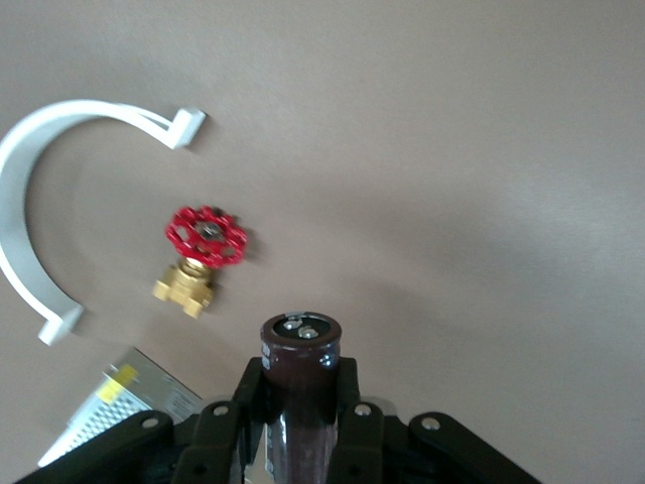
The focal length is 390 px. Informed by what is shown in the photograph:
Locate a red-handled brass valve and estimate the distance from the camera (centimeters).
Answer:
[205,237], 24.1 centimeters

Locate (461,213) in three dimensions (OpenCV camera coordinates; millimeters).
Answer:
(93, -23, 269)

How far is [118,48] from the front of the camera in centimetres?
25.4

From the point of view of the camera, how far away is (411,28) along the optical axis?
244 mm

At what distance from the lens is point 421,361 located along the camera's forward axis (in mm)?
296

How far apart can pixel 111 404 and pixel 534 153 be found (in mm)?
337

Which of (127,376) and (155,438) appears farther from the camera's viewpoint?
(127,376)

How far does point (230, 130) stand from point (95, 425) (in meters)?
0.230

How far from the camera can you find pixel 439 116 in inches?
10.04

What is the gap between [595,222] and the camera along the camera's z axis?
26.6 cm

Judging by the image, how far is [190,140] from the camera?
0.264 meters

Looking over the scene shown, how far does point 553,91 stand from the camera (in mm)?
249

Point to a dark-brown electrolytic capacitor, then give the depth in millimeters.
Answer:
(300,353), 135 millimeters

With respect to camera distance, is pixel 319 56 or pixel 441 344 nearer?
pixel 319 56

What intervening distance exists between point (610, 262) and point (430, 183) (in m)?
0.140

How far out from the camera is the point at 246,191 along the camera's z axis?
27.2 cm

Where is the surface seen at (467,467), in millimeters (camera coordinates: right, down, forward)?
(33, 52, 92)

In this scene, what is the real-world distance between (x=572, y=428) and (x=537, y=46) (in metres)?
0.281
